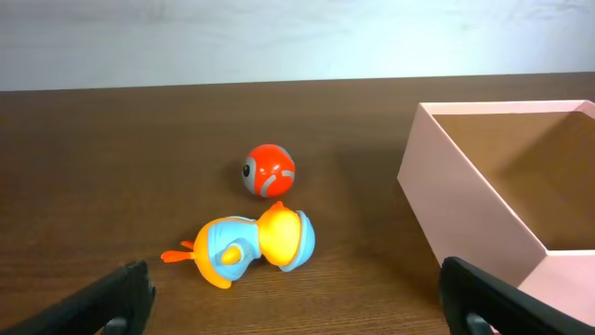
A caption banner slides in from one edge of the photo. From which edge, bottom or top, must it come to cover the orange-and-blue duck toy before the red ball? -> bottom
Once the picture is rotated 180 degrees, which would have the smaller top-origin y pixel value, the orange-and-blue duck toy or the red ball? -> the orange-and-blue duck toy
